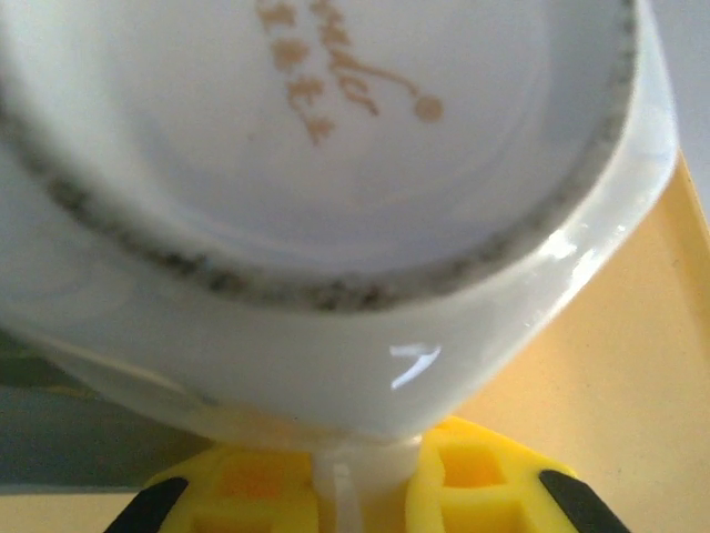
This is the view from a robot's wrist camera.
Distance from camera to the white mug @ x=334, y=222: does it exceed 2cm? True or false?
true
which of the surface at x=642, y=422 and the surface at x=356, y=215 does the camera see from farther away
the surface at x=642, y=422
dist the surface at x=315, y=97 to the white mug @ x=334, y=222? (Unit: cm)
approx. 1.1cm
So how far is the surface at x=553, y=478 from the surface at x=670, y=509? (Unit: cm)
approx. 12.3cm
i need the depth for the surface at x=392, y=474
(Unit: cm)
approx. 6.3cm
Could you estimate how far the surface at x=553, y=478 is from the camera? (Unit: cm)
approx. 6.2cm
